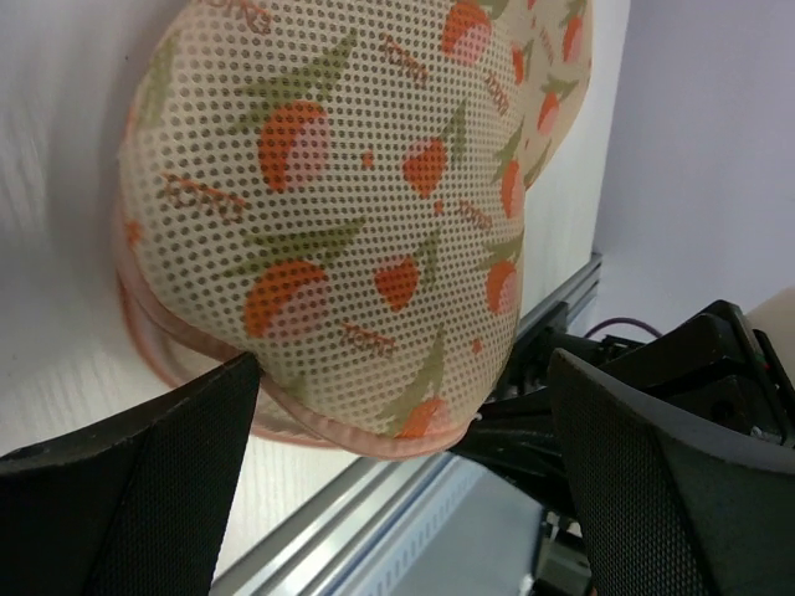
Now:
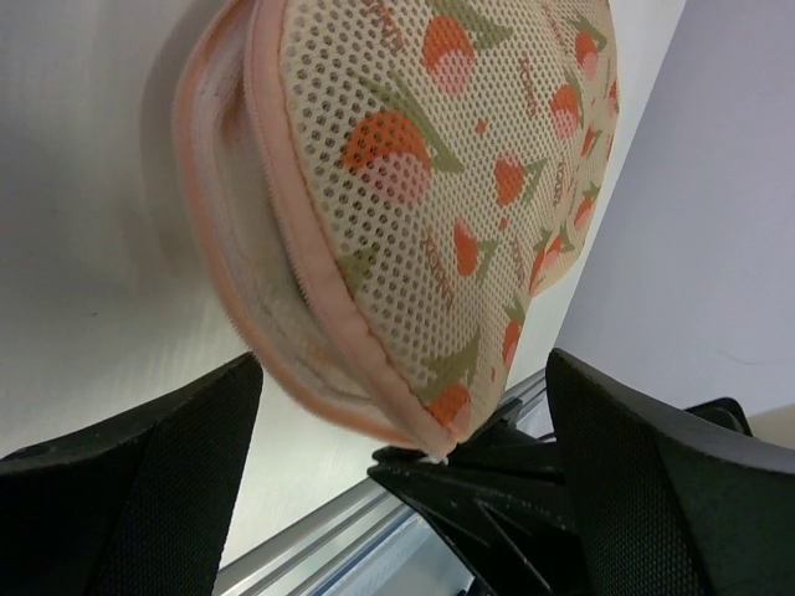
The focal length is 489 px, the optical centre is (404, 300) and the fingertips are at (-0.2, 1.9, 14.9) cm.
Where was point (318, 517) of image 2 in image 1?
[331, 492]
